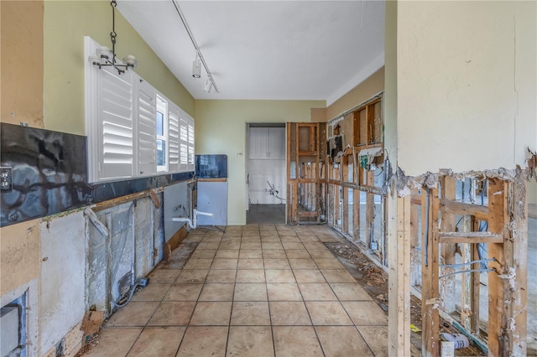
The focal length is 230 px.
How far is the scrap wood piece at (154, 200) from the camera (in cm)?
288.4
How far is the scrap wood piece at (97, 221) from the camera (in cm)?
177.5
